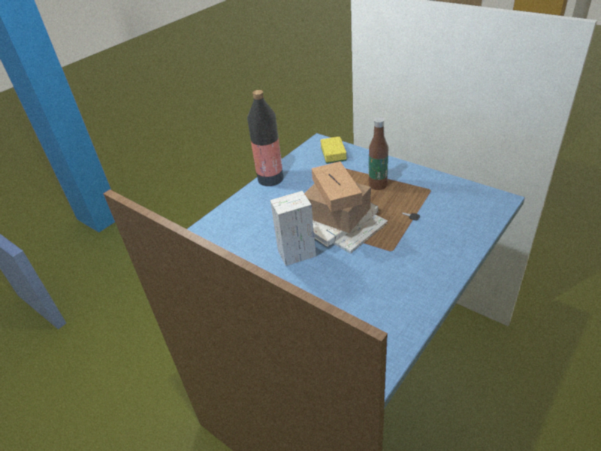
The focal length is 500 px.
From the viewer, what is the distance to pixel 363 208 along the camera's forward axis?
1406 mm

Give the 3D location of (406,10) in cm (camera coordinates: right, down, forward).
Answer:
(35.9, -72.4, 167.2)

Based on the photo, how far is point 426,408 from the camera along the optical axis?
1.925m

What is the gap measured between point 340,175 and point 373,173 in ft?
0.610

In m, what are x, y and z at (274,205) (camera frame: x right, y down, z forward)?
(-0.065, -0.050, 1.252)

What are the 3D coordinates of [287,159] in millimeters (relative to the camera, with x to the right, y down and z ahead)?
(-46, -232, 1752)

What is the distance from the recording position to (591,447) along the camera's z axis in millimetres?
1759

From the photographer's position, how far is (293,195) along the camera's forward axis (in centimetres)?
128.0

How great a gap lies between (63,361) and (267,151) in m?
1.465

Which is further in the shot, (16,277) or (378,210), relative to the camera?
(16,277)

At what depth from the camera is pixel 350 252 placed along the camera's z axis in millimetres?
1353

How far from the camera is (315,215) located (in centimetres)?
140.7

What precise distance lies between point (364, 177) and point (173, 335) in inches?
31.06

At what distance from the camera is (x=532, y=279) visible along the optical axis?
238.4 cm

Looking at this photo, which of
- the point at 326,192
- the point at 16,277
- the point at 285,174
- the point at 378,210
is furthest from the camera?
the point at 16,277

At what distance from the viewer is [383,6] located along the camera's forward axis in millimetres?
1715

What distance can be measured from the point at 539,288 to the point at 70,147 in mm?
2460

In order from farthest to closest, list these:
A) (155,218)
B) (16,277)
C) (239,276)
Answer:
(16,277) > (155,218) > (239,276)

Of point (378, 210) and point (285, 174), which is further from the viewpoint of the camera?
point (285, 174)

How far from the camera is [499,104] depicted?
1651mm

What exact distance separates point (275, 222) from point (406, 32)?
0.895m

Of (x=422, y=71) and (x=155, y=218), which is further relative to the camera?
(x=422, y=71)

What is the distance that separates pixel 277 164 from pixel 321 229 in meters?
0.319
